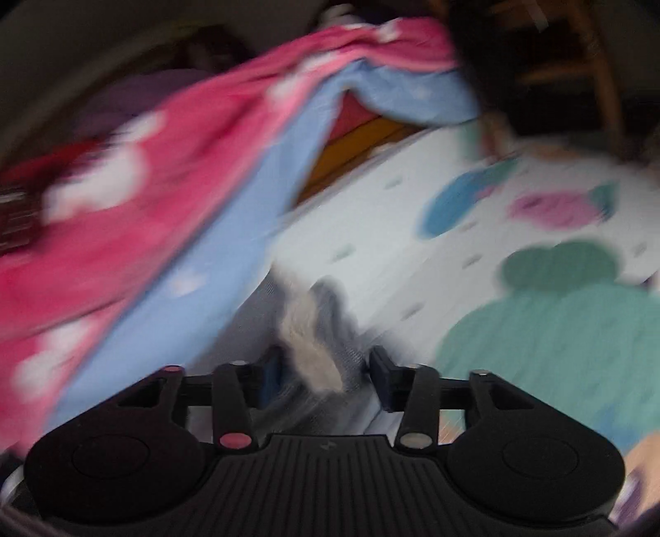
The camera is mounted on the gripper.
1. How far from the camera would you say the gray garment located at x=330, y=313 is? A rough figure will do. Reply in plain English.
The distance between the lens and the gray garment located at x=330, y=313 is 165 mm.
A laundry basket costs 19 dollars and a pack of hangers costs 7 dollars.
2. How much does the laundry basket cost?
19 dollars
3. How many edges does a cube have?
Twelve edges
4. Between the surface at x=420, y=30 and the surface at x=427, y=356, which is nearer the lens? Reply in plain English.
Depth-wise, of the surface at x=427, y=356 and the surface at x=420, y=30, the nearer is the surface at x=427, y=356.
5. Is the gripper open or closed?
The gripper is open, with a gap between its two fingers.
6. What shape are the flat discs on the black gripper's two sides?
They are round.
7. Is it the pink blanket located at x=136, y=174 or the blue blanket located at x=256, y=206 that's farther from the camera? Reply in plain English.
Of the two, the pink blanket located at x=136, y=174 and the blue blanket located at x=256, y=206, the farther is the blue blanket.
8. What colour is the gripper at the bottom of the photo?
The gripper is mostly black.
